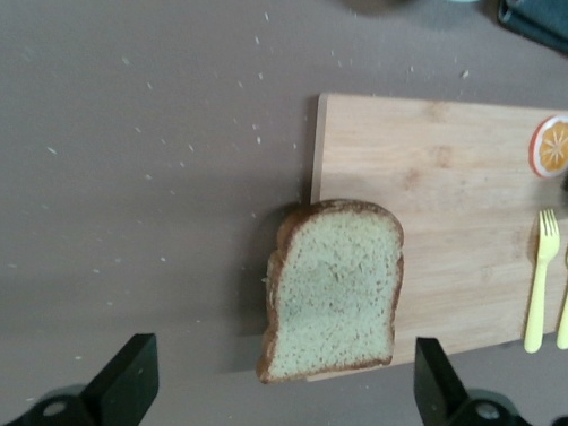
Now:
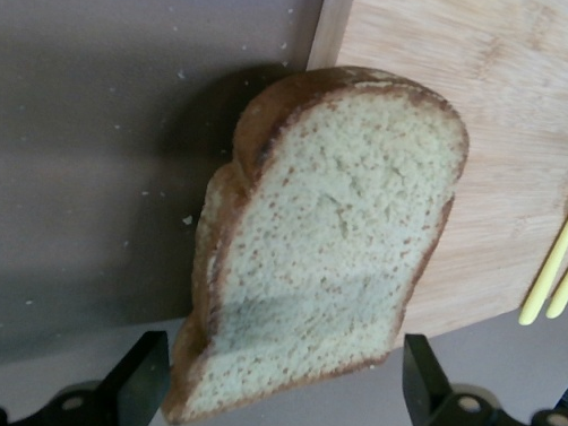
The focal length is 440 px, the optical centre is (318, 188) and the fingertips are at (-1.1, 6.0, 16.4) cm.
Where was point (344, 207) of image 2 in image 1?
[332, 265]
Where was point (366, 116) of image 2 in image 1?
[332, 222]
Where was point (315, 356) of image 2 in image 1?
[337, 352]
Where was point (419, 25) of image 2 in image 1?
[360, 174]
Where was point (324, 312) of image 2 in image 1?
[336, 324]
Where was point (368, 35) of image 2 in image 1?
[333, 185]
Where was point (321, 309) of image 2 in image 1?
[334, 322]
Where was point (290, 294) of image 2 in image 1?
[313, 312]
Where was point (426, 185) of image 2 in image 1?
[380, 251]
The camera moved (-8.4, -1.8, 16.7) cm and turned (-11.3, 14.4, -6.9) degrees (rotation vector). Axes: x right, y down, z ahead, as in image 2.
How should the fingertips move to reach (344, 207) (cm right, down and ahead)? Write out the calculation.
Match in image 1: (332, 265)
Lens distortion: small
Without the rotation = (332, 265) rotated by (11.3, -14.4, 6.9) degrees = (216, 172)
Disparity in x = 216 − 344 = -128 px
Pixels from centre = 216 − 318 = -102 px
Depth = (focal length × move right − pixels from centre × move ahead) / disparity = (440 × (-8.4) − (-102) × 16.7) / (-128) = (-3696 − (-1703.4)) / (-128) = -1992.6 / (-128) = 15.6 cm
Right of the camera = (x − centre x) × depth / focal length = (344 − 318) × 15.6 / 440 = 0.9 cm
Down from the camera = (y − centre y) × depth / focal length = (207 − 188) × 15.6 / 440 = 0.7 cm
Offset = (right, down, depth) − fingertips = (0.9, 0.7, 15.6) − (-1.1, 6.0, 16.4) = (2.0, -5.3, -0.8) cm
Between the fingers? no
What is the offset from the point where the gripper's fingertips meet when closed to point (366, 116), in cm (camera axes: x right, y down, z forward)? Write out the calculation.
Match in image 1: (332, 222)
Lens distortion: small
Without the rotation = (332, 222) rotated by (11.3, -14.4, 6.9) degrees = (221, 129)
Disparity in x = 221 − 366 = -145 px
Pixels from centre = 221 − 318 = -97 px
Depth = (focal length × move right − pixels from centre × move ahead) / disparity = (440 × (-8.4) − (-97) × 16.7) / (-145) = (-3696 − (-1619.9)) / (-145) = -2076.1 / (-145) = 14.3 cm
Right of the camera = (x − centre x) × depth / focal length = (366 − 318) × 14.3 / 440 = 1.6 cm
Down from the camera = (y − centre y) × depth / focal length = (116 − 188) × 14.3 / 440 = -2.3 cm
Offset = (right, down, depth) − fingertips = (1.6, -2.3, 14.3) − (-1.1, 6.0, 16.4) = (2.7, -8.3, -2.1) cm
Between the fingers? no
